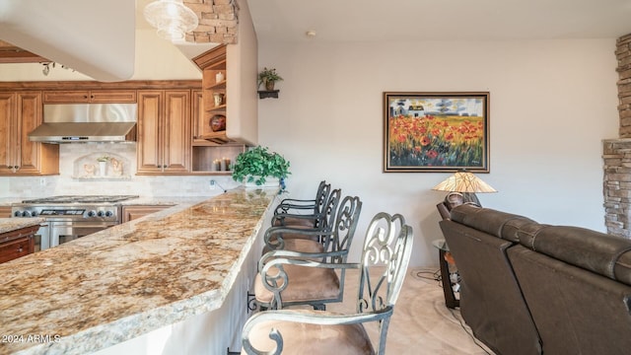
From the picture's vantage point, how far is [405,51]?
3.85 m

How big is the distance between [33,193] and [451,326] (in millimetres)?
5138

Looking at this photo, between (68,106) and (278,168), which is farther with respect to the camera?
(68,106)

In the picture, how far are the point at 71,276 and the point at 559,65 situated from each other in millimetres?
5059

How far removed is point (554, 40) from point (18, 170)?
689cm

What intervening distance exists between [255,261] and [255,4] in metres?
2.52

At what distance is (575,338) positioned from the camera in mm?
1231

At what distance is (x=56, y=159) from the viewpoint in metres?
3.94

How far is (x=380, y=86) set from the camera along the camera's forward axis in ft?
12.6

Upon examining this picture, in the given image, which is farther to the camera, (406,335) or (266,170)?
(266,170)

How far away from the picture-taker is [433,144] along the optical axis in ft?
12.5

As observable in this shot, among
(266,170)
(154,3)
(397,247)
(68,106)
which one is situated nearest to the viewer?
(397,247)

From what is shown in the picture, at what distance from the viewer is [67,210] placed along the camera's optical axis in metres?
3.31

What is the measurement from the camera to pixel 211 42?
9.05 feet

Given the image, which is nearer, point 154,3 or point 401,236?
point 401,236

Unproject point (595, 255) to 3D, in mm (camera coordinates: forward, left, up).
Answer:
(1087, -1017, -285)

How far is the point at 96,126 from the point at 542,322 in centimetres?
461

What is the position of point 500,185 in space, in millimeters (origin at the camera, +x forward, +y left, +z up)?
(3801, -2353, -107)

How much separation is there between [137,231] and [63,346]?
0.73 metres

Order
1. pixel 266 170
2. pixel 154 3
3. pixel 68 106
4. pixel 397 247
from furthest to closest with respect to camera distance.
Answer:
pixel 68 106
pixel 266 170
pixel 154 3
pixel 397 247

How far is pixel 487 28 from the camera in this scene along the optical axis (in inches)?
138

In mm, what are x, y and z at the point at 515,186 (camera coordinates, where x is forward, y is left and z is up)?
(3795, -2537, -119)

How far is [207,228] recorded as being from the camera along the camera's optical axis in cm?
111
